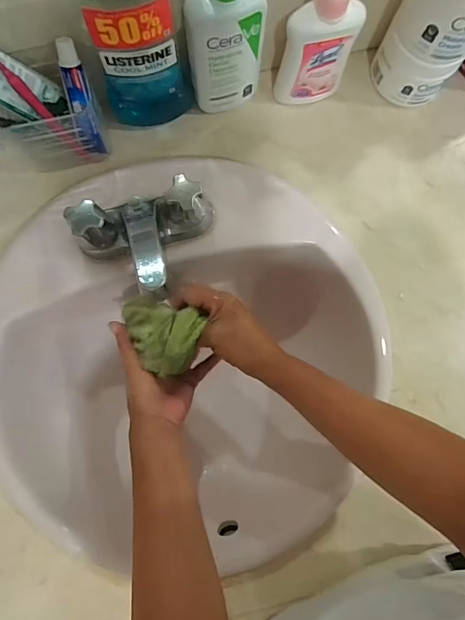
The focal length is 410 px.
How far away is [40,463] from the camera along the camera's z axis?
46.0 centimetres

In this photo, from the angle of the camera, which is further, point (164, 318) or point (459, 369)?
point (459, 369)

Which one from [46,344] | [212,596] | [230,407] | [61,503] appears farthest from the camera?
[230,407]

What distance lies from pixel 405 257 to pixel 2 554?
1.868 feet

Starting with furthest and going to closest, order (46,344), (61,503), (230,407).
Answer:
(230,407)
(46,344)
(61,503)

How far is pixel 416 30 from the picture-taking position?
426mm

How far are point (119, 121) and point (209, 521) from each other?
489mm

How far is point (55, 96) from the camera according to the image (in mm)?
442

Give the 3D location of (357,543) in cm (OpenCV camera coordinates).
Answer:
(13.8, 25.8, 45.1)

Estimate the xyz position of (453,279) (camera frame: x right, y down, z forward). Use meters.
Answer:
(0.266, -0.036, 0.491)

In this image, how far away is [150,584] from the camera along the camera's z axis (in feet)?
1.108

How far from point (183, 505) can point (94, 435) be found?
197mm

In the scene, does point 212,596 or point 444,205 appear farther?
point 444,205

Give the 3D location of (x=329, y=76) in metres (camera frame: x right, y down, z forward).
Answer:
(0.113, -0.271, 0.474)

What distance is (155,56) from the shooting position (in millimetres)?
405

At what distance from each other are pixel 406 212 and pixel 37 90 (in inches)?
17.15

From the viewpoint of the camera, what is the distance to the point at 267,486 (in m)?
0.498

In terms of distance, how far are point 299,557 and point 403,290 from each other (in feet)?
1.059

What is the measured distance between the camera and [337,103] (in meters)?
0.514

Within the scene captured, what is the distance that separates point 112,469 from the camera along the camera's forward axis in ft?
1.714

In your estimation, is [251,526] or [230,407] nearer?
[251,526]

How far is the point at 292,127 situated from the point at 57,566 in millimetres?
572

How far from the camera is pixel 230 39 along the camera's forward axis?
40.2 centimetres
